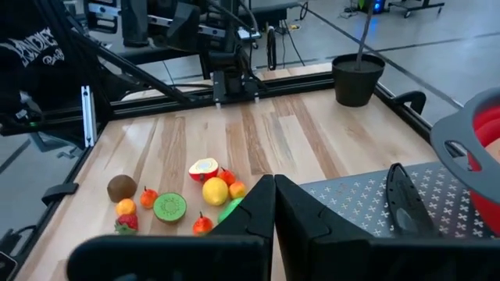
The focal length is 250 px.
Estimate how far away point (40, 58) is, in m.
1.000
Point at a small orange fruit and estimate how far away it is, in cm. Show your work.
Location: (126, 208)
Edge pixels: (115, 207), (135, 205)
Size in pixels = √((135 − 115)² + (207 − 205)²) = 20 px
Real size ≈ 3.2 cm
Depth = focal length × real size ÷ size in pixels = 250 × 3.2 ÷ 20 = 40.0 cm
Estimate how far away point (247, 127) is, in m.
0.610
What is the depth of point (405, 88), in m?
2.413
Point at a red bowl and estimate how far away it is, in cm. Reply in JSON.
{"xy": [487, 129], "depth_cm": 23.6}
